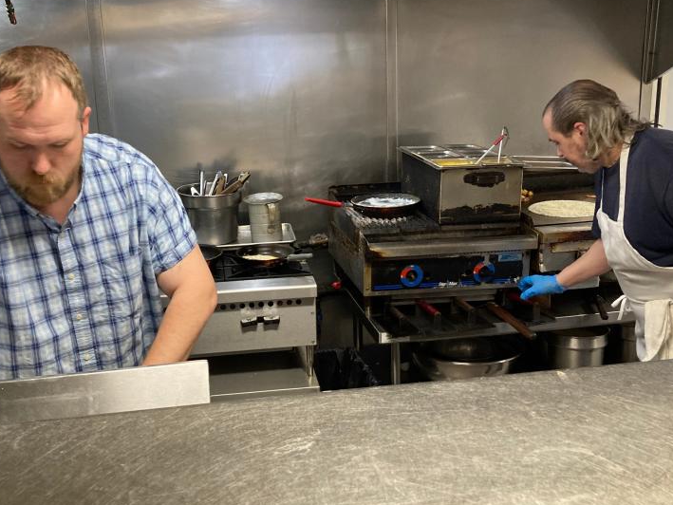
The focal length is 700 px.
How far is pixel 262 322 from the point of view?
267cm

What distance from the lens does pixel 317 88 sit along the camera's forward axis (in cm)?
331

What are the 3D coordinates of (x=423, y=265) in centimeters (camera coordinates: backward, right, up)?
(-279, 34, -5)

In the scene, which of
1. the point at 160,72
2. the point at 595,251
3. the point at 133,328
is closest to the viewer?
the point at 133,328

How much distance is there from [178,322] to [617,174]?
1540mm

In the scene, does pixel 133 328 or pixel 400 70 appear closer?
pixel 133 328

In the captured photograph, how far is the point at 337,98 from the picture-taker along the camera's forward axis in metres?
3.35

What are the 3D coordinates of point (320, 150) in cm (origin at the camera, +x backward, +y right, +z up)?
(-339, -8, 50)

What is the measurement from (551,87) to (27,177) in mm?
2752

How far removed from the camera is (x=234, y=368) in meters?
2.82

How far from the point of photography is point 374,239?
273cm

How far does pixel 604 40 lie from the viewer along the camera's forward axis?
356cm

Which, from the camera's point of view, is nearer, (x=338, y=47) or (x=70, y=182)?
(x=70, y=182)

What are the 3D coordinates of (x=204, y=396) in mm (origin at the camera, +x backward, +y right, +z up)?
(-1145, -218, -236)

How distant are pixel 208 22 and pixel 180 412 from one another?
99.2 inches

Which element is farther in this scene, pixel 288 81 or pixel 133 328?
pixel 288 81

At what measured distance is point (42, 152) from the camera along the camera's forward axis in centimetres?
153

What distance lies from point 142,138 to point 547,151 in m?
2.03

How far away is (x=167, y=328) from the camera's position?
1763mm

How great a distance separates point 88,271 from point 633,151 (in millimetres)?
1720

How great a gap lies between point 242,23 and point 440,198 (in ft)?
4.10

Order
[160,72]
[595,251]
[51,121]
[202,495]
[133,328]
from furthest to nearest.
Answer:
[160,72], [595,251], [133,328], [51,121], [202,495]

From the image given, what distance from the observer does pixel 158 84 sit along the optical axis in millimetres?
3156
